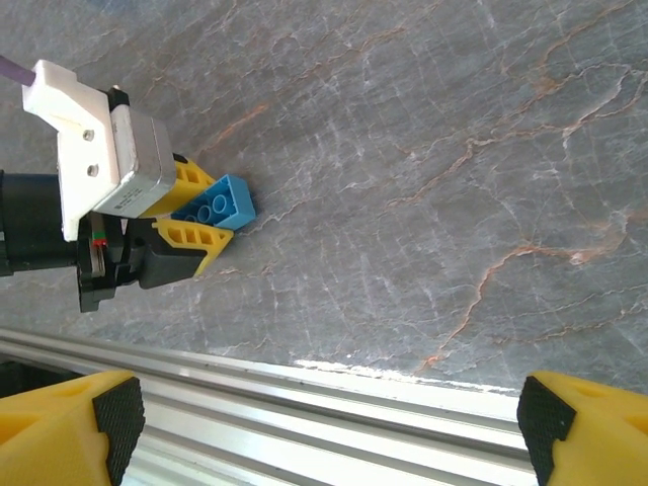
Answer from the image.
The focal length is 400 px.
Operator: how far in front of the tool tip is the light blue lego, along the approach
A) 2in B) 4in C) 8in
Robot: C) 8in
Operator: Where is the light blue lego left-right relative to the gripper fingers, and how far?
A) 3in to the left B) 3in to the right
Robot: A) 3in to the left
